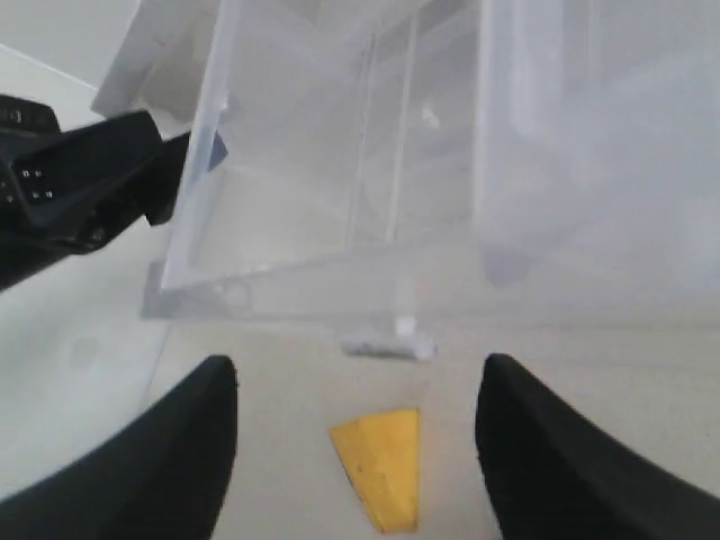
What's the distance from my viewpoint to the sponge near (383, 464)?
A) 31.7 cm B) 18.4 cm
A
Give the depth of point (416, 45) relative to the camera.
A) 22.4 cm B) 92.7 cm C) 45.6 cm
A
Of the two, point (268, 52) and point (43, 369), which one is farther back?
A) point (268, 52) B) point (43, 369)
B
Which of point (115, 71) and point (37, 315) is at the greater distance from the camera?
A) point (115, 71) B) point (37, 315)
B
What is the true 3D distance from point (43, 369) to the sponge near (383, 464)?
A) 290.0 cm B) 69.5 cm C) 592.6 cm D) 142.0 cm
B
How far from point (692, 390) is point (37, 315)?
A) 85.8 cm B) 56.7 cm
A
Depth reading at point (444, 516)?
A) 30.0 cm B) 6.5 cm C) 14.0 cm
A
